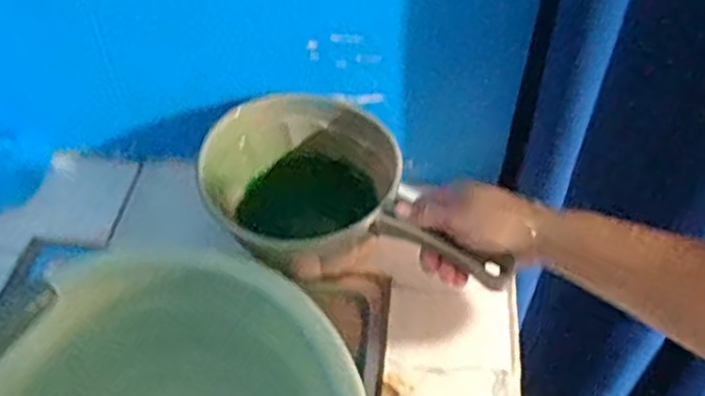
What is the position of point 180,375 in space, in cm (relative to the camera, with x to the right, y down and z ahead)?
(-16.7, 17.2, 65.7)

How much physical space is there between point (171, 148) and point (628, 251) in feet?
1.62

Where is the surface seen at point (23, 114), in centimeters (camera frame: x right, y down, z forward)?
(-35.2, -9.0, 72.5)

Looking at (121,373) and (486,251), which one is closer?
(486,251)

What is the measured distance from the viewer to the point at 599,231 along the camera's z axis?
482 millimetres

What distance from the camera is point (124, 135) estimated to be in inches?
29.46

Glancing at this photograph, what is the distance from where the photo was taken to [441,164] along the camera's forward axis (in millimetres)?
695

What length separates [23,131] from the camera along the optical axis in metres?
0.73

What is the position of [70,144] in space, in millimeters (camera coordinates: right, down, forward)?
(-310, -58, 746)

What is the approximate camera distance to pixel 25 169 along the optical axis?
713mm

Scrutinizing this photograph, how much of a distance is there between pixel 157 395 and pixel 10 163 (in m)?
0.28

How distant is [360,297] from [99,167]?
0.33 metres

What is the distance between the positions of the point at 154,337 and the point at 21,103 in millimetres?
294

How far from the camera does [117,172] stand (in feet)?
2.48

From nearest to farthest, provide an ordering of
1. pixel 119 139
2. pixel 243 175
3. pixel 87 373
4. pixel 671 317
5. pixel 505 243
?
pixel 671 317 → pixel 505 243 → pixel 87 373 → pixel 243 175 → pixel 119 139

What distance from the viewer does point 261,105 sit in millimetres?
655

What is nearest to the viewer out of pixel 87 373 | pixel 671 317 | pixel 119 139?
pixel 671 317

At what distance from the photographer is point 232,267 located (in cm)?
57.3

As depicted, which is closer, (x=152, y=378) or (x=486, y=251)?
(x=486, y=251)

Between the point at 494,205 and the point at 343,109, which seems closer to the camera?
the point at 494,205

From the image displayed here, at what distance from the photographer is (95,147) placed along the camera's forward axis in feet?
2.46

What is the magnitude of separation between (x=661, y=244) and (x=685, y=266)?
0.071 ft

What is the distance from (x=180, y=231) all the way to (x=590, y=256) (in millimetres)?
454
